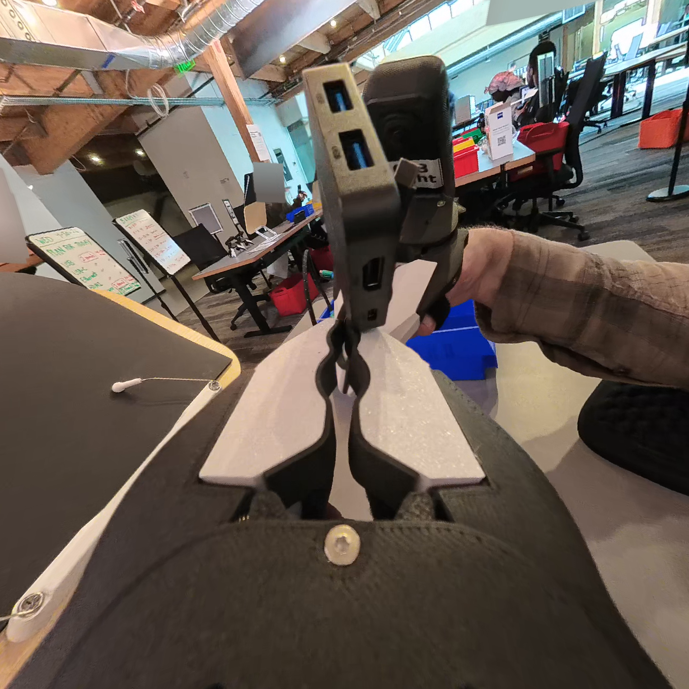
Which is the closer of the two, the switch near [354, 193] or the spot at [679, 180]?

Going with the switch near [354, 193].

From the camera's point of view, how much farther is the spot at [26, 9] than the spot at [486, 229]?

About 1.95 m.

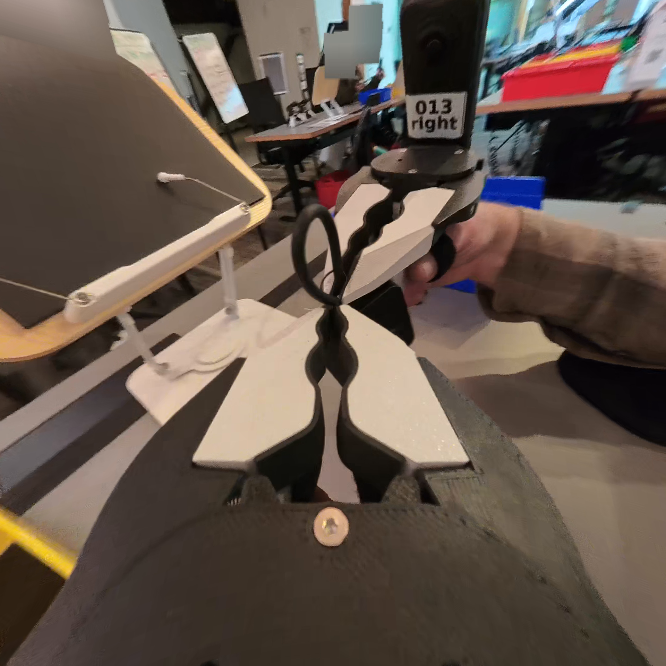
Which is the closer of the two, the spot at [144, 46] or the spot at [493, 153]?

Going with the spot at [144, 46].

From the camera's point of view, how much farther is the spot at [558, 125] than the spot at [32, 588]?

About 1.13 m.

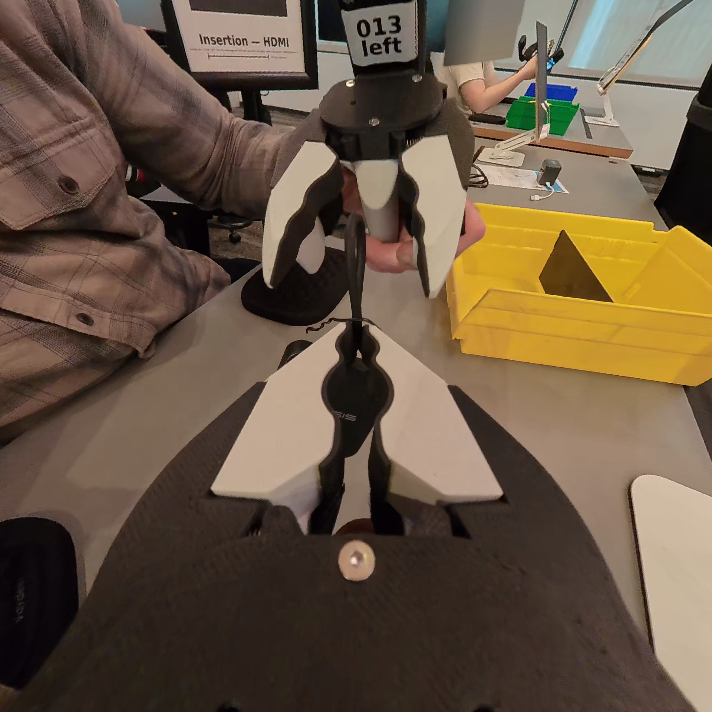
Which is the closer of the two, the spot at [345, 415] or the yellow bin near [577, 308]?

Going with the spot at [345, 415].

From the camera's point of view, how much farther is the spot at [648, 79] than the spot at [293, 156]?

About 3.08 m.

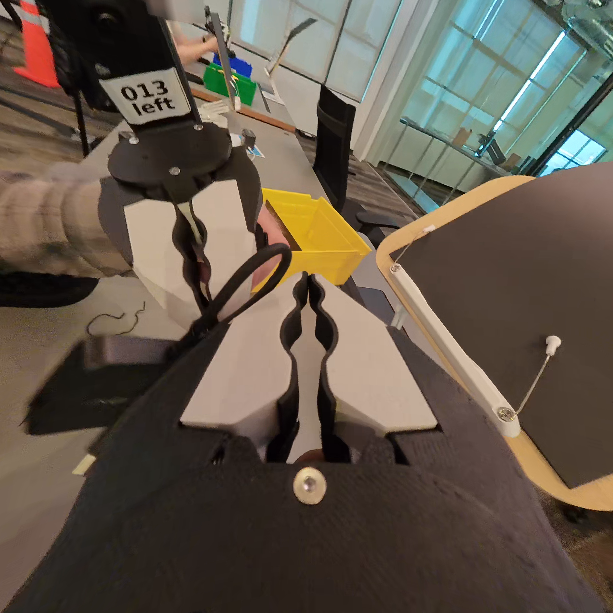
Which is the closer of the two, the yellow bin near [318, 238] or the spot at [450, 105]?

Going with the yellow bin near [318, 238].

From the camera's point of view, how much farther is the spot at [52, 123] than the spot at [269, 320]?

About 1.98 m.

